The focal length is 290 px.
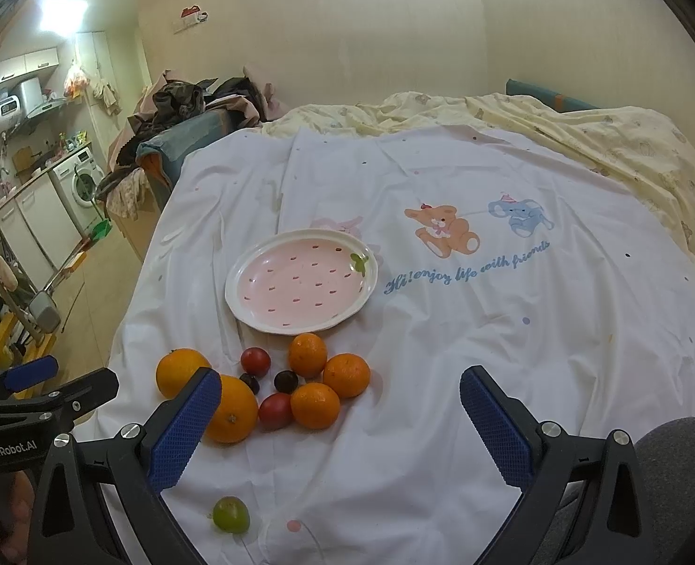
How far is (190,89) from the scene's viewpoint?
68.9 centimetres

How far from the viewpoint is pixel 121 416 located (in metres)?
0.216

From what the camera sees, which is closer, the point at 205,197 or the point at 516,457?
the point at 516,457

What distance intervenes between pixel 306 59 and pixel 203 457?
1731mm

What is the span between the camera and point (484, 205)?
46.9 centimetres

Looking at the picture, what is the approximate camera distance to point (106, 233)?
6.045 ft

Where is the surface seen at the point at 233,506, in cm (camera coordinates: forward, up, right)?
(15.8, -16.9, -8.5)

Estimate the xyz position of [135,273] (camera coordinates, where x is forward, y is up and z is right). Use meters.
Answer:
(1.324, 0.056, -1.195)

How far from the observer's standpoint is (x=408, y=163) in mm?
616

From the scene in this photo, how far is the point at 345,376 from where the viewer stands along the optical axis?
252 millimetres

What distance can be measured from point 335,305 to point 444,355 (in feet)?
0.469

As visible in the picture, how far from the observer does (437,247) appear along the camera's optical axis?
0.407 meters

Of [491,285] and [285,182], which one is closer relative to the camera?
[491,285]

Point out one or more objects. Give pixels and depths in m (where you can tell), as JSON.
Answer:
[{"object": "dark plum", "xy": [286, 381], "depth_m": 0.269}, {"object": "white printed sheet", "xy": [494, 331], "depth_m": 0.292}, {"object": "yellow quilt", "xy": [612, 139]}, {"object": "green fruit", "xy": [231, 515], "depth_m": 0.150}, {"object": "empty pink strawberry-pattern plate", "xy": [304, 284], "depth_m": 0.389}]

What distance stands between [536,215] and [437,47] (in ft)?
5.075

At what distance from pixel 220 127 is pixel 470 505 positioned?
106.2 cm

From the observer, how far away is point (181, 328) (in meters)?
0.320
